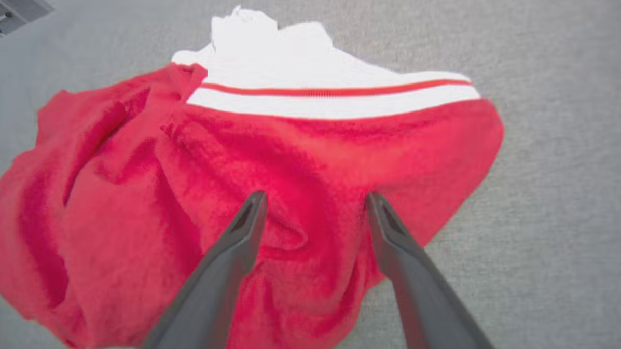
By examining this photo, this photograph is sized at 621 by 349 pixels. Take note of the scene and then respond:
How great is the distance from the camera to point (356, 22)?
0.583 ft

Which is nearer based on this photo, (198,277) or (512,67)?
(198,277)

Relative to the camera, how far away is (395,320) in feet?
0.409

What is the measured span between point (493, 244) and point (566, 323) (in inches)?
1.78

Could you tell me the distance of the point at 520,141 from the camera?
134 millimetres

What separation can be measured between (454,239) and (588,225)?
6.4 cm

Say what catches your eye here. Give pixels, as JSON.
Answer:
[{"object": "garment", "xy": [297, 161]}]

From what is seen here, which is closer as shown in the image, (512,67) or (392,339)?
(392,339)

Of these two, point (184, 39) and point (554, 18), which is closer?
point (554, 18)

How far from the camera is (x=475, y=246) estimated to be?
0.409 feet

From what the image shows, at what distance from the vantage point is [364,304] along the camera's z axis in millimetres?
130

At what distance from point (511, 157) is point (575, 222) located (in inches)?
1.66

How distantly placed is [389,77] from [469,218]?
0.091 meters

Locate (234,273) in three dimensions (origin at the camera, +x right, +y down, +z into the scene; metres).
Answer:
(-0.022, 0.029, 0.074)

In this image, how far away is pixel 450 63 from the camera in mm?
153

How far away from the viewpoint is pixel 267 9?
0.202 m

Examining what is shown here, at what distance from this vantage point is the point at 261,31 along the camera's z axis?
19.2cm

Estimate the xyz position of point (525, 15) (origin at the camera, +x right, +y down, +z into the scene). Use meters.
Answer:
(0.135, -0.100, 0.153)
